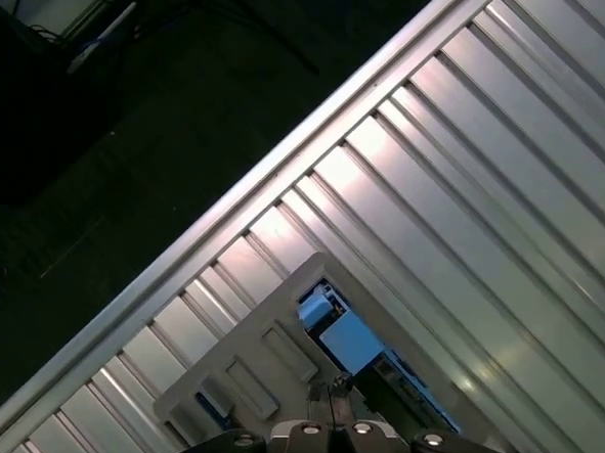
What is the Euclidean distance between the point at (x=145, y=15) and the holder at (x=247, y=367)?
116.7 centimeters
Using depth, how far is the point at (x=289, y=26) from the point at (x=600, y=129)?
102.8 centimeters
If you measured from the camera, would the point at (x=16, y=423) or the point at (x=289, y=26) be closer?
the point at (x=16, y=423)
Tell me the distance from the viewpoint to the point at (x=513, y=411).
34.7 centimeters
